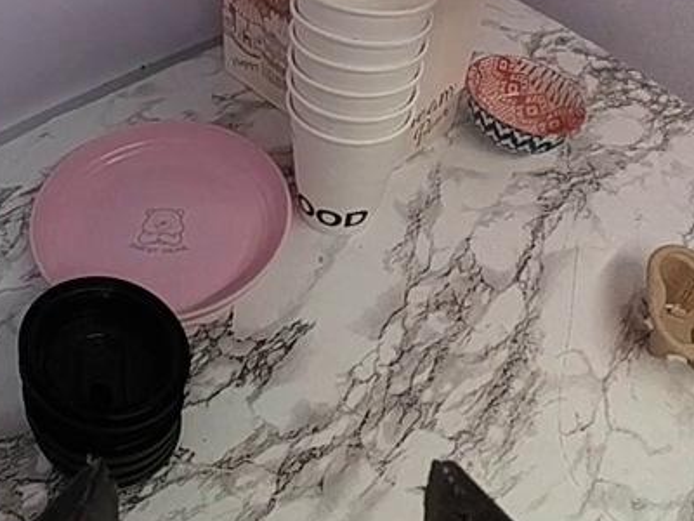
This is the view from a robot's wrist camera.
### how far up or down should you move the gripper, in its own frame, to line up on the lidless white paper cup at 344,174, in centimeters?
Down: 6.9 cm

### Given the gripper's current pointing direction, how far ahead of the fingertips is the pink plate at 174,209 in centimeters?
Roughly 35.1 cm

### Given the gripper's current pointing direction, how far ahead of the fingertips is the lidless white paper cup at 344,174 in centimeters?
Roughly 30.5 cm

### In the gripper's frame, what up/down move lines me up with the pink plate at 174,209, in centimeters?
Down: 11.8 cm

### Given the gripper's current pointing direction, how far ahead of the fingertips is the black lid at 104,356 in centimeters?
Roughly 17.2 cm

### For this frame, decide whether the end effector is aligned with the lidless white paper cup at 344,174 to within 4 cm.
No

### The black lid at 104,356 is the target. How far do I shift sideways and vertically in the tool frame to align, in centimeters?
Left: 8.7 cm; down: 11.8 cm

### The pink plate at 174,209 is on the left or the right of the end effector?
Left

